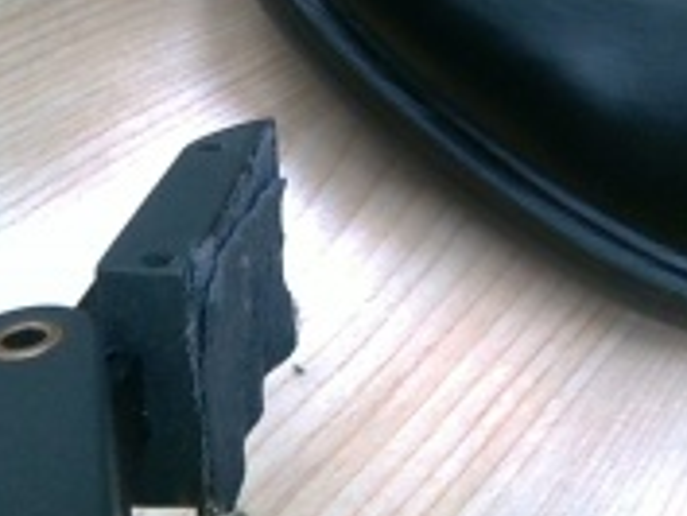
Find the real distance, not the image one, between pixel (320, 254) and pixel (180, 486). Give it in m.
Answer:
0.096 m or so.
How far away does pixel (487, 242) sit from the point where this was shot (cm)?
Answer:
It's 18.2 cm away.
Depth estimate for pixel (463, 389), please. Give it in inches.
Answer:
Roughly 6.8 in.
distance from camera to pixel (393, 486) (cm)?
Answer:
The depth is 16.4 cm.
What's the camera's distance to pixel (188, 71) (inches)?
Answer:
7.0 in or so.
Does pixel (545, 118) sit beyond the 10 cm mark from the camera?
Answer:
yes
